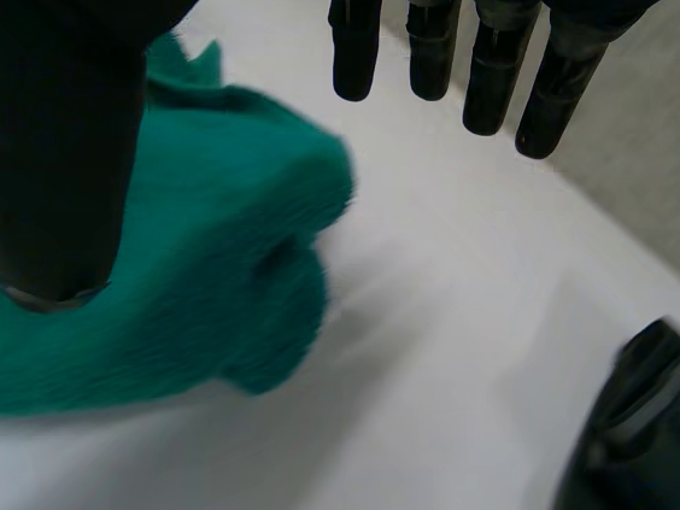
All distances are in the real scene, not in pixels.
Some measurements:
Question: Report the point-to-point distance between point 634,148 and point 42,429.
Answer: 67.5 centimetres

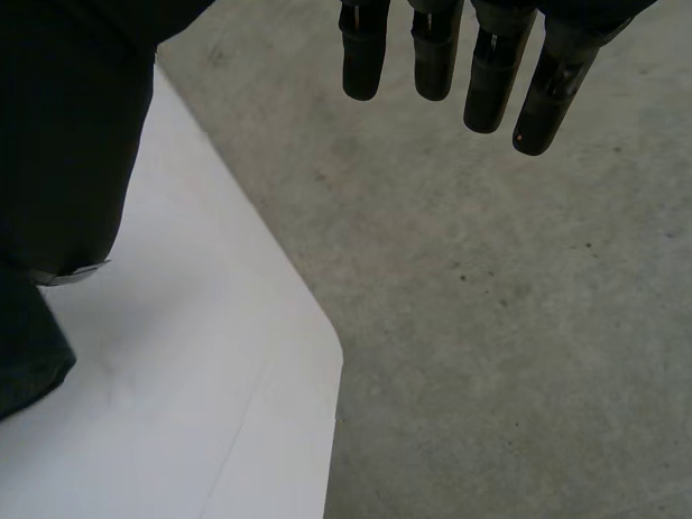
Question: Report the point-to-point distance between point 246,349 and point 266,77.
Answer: 35.7 centimetres

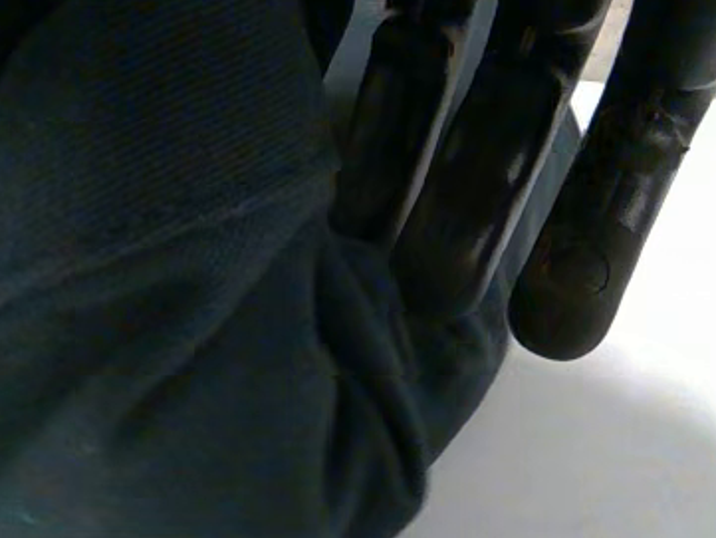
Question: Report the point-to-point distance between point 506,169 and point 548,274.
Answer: 2.0 centimetres

